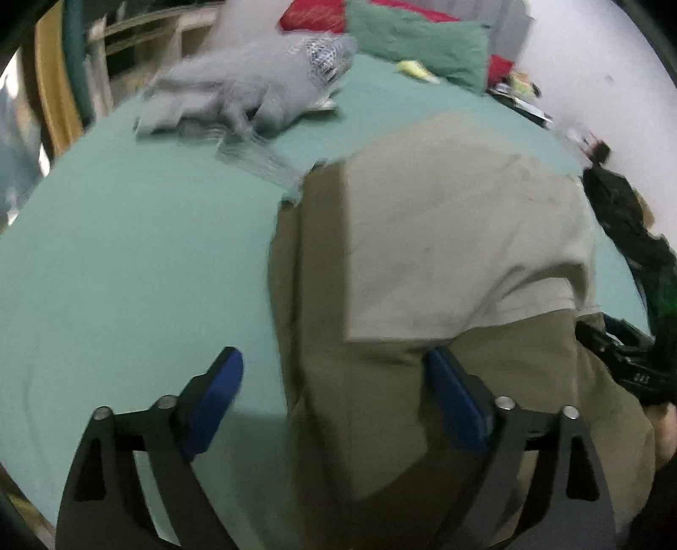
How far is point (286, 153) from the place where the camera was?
0.770 ft

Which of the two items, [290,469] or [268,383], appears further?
[268,383]

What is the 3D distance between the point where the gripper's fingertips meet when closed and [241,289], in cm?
6.7

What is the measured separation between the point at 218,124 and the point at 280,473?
32.0cm

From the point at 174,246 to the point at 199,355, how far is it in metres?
0.082

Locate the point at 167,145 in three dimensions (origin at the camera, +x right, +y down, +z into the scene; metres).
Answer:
(-0.192, -0.150, 0.224)

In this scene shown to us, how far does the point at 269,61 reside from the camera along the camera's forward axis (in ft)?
0.699

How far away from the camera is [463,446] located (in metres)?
0.062

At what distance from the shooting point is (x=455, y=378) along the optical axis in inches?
3.22

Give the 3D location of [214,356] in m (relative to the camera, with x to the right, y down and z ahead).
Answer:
(-0.066, 0.043, 0.127)

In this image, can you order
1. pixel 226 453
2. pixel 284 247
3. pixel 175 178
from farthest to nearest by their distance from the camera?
1. pixel 175 178
2. pixel 284 247
3. pixel 226 453

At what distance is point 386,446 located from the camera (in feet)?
0.296

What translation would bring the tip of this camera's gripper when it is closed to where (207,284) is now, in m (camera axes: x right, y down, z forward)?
(-0.080, -0.030, 0.018)

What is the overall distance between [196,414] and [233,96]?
270 mm

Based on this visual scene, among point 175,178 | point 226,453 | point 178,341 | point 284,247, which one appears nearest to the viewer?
point 226,453

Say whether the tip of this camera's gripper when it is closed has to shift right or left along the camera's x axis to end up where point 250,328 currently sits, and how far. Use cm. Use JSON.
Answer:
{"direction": "left", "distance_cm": 4.8}

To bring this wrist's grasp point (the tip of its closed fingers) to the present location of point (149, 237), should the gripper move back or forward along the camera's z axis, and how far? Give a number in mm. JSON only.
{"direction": "forward", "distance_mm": 27}

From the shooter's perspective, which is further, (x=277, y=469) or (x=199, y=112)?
(x=199, y=112)

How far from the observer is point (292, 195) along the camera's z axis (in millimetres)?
202

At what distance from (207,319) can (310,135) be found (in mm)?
230

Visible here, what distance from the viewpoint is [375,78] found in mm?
490

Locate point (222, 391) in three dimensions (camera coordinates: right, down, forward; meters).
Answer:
(-0.042, 0.042, 0.083)

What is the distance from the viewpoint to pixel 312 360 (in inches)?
4.31

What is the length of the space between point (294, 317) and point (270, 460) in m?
0.078

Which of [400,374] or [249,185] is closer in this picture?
[400,374]

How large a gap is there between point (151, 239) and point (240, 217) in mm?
73

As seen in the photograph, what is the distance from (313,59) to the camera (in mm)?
252
